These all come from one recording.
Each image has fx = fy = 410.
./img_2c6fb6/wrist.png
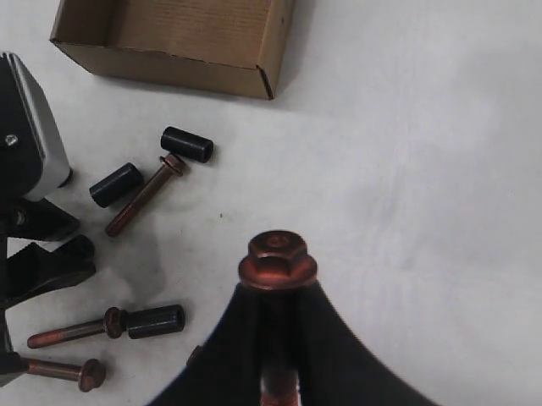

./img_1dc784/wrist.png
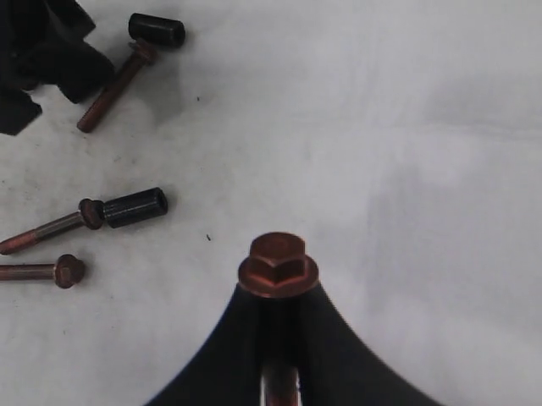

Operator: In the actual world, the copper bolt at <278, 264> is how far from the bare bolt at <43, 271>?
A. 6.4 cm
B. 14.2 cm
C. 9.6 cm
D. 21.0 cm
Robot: D. 21.0 cm
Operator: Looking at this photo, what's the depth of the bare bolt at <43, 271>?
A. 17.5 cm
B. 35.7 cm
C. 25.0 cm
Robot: C. 25.0 cm
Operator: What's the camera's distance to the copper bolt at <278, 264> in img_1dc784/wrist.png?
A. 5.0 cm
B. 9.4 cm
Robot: B. 9.4 cm
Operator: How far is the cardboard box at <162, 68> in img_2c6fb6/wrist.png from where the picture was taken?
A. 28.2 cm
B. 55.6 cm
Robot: A. 28.2 cm
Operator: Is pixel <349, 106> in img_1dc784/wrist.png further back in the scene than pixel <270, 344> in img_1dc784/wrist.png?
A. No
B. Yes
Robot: B. Yes
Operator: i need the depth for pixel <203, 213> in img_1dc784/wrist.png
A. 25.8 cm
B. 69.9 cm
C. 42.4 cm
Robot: A. 25.8 cm
